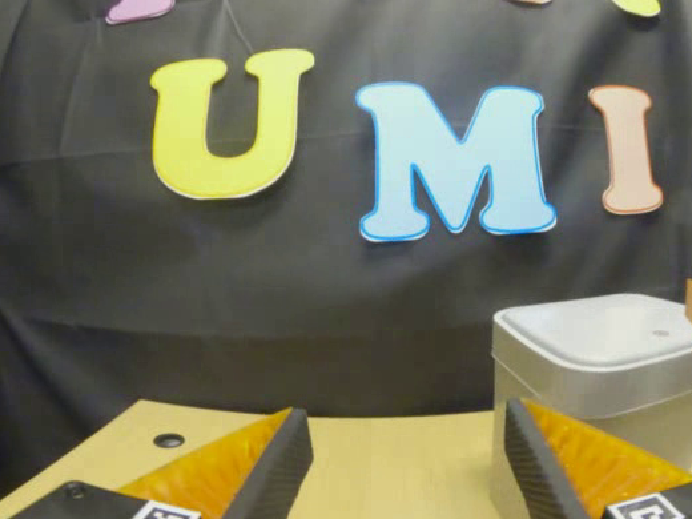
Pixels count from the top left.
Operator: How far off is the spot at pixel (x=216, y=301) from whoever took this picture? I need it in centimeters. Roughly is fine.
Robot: 80 centimeters
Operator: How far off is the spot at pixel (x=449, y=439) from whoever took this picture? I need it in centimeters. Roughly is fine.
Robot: 65 centimeters
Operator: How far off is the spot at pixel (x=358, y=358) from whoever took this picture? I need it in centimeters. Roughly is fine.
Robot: 80 centimeters
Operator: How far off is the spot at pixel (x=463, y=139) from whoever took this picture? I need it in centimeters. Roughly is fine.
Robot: 80 centimeters
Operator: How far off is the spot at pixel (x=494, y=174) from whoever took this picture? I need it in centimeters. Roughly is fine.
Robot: 80 centimeters
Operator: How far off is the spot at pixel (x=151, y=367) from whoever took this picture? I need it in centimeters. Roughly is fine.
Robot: 82 centimeters
